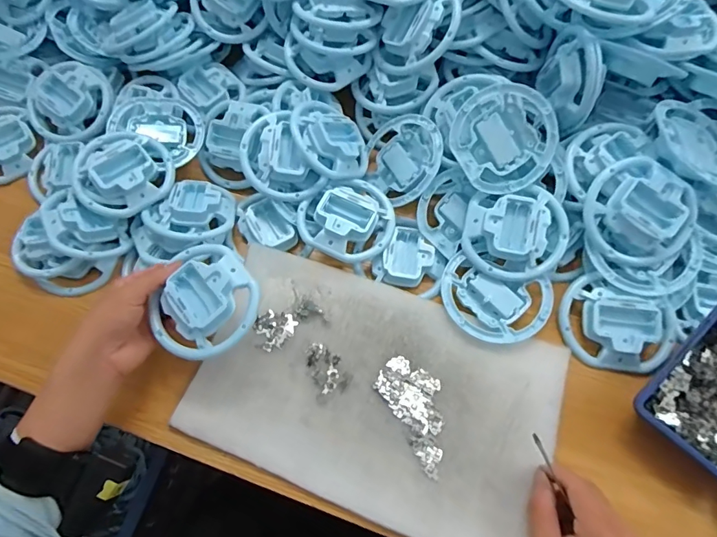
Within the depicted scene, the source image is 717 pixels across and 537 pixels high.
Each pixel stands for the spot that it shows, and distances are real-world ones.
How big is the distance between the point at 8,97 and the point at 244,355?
456 millimetres

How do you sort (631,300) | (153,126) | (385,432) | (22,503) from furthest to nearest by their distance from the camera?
(153,126)
(631,300)
(385,432)
(22,503)

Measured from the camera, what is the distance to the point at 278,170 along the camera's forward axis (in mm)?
472

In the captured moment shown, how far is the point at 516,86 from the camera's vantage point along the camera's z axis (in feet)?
1.52

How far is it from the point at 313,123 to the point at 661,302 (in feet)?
1.28

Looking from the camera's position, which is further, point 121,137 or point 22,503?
point 121,137

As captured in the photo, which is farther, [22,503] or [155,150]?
[155,150]

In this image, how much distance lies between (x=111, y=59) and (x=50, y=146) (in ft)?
0.46

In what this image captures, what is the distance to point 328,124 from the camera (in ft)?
1.57

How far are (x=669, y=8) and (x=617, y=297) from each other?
11.00 inches

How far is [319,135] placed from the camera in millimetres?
477

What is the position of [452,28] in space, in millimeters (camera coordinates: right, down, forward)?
(98, -256, 491)

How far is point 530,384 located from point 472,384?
0.06 m

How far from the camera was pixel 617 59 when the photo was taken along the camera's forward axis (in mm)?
481

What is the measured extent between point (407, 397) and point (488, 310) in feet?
0.40

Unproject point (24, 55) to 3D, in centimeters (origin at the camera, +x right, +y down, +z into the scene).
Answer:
(-42.6, -27.3, 53.3)

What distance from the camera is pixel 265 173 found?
47.4 centimetres

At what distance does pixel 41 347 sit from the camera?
449 millimetres

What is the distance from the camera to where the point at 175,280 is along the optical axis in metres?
0.39

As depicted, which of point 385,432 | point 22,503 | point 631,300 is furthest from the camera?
point 631,300

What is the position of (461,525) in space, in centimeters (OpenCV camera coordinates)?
(8.4, 21.5, 38.6)

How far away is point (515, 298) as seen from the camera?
1.542ft

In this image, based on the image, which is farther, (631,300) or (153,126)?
(153,126)
